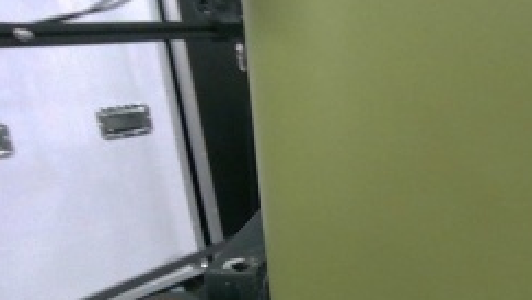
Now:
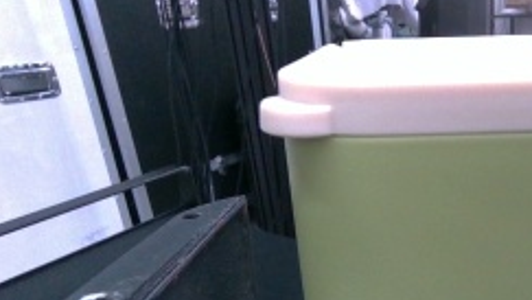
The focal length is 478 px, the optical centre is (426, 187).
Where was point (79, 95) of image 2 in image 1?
[167, 131]
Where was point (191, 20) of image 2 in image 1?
hidden
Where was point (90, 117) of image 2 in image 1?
[175, 151]
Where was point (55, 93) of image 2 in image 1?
[148, 130]
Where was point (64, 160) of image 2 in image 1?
[151, 190]
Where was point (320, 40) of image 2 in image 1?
hidden
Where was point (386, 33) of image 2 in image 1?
hidden
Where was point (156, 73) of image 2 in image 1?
[233, 111]
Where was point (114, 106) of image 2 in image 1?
[196, 141]
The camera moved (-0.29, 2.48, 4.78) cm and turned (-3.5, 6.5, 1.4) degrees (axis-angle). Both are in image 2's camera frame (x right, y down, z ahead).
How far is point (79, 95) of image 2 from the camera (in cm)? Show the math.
Match in image 1: (167, 131)
Lens distortion: small
With the camera's turn undone = (167, 131) rotated by (3.5, -6.5, -1.4) degrees = (87, 103)
Disparity in x = 87 - 79 = 8 px, too small to triangulate
Depth by eye ≈ 153.2 cm
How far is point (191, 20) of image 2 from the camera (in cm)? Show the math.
Match in image 1: hidden, so can't triangulate
Depth by eye ≈ 167.4 cm
